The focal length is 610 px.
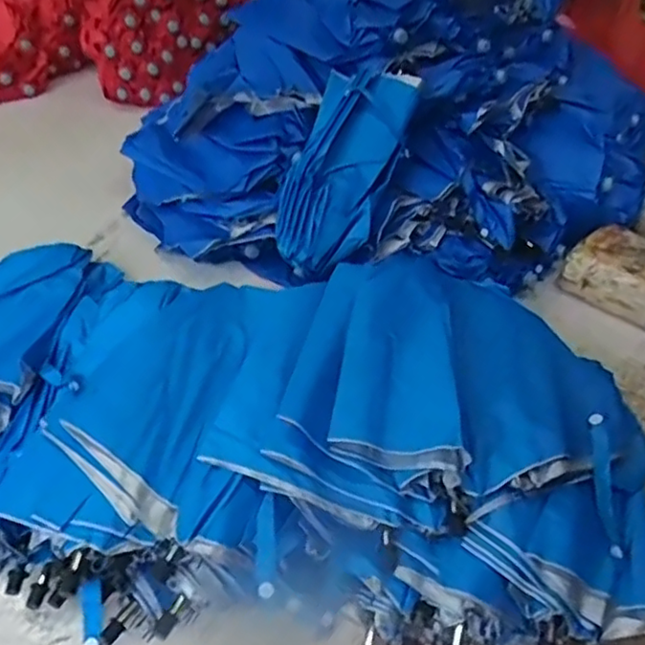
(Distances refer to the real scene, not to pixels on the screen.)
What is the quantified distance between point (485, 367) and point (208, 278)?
435mm

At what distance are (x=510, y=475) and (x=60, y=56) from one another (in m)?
1.306

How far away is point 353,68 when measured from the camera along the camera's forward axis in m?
0.906

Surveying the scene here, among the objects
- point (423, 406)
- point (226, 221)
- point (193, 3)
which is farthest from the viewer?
point (193, 3)

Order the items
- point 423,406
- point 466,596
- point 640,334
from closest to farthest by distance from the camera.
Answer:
point 466,596 → point 423,406 → point 640,334

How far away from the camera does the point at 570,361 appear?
638 mm

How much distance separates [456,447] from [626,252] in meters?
0.427

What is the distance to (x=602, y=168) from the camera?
2.701 ft

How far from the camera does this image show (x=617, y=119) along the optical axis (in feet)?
2.866

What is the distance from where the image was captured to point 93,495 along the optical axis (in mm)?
508

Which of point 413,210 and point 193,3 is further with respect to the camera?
point 193,3

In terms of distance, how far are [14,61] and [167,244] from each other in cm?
69.3

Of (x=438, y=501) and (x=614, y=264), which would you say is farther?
(x=614, y=264)

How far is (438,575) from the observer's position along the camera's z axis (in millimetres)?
499

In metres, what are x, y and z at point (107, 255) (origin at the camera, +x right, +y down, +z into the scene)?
(-0.304, -0.094, 0.864)

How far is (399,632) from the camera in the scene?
1.603 feet

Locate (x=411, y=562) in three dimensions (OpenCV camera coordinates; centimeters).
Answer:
(7.3, 19.8, 50.4)

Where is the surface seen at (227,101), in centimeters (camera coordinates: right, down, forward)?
(-14.2, -32.9, 91.0)

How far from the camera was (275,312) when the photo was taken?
2.116 ft

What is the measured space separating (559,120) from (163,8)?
773 mm

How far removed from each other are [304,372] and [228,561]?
18.2 cm

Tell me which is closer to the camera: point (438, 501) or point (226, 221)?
point (438, 501)

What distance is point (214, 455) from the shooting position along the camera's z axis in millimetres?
519
